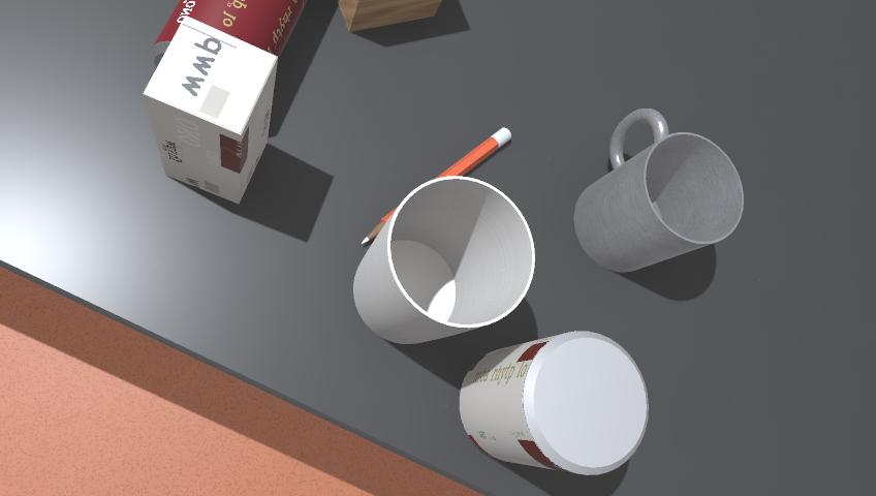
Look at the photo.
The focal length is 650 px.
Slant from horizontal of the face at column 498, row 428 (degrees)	90 deg
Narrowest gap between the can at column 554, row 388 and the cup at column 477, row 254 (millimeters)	27 mm
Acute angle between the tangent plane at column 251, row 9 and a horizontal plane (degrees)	22 deg
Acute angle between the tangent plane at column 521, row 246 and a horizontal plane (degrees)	90 deg
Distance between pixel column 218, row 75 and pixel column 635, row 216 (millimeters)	263 mm
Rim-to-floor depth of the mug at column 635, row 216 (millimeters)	83 mm
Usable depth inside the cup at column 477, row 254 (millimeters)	116 mm
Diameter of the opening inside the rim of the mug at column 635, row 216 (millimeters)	72 mm
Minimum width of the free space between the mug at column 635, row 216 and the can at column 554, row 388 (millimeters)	89 mm
